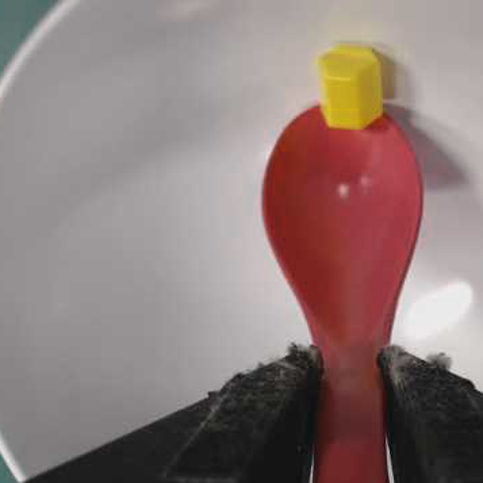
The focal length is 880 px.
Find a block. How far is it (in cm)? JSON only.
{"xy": [348, 84], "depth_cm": 18.7}
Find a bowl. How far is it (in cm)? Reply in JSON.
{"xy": [102, 244], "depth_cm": 22.3}
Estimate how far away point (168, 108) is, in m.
0.215
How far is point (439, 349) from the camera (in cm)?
22.0
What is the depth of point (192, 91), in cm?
21.4
